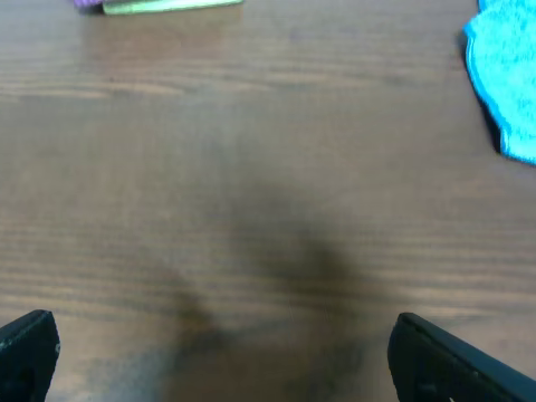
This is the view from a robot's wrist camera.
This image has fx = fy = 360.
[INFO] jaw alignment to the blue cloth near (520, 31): right 24.1 centimetres / up 6.8 centimetres
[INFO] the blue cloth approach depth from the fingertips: 24.7 centimetres
